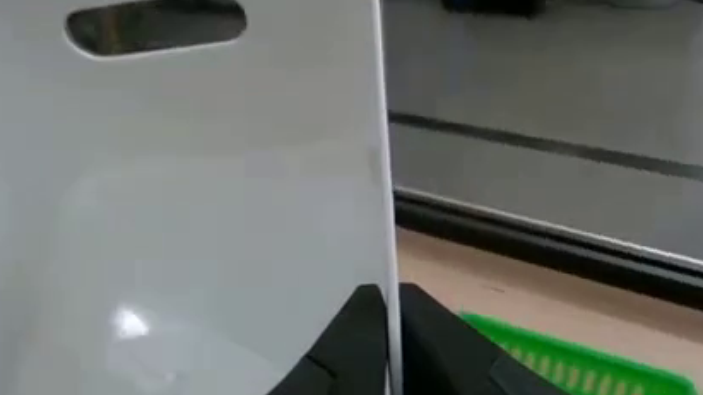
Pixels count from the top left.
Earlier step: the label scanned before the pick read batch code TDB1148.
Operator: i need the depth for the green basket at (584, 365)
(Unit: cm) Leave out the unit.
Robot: 27.9
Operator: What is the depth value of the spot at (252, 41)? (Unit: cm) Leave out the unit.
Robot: 19.9
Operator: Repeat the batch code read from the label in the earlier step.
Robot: TDB1148
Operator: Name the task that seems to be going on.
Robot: Gripping and moving a white board
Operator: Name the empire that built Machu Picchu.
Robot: The Inca Empire
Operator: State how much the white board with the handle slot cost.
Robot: Can't tell from the photo.
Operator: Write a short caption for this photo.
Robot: Black gripper holding a glossy white board
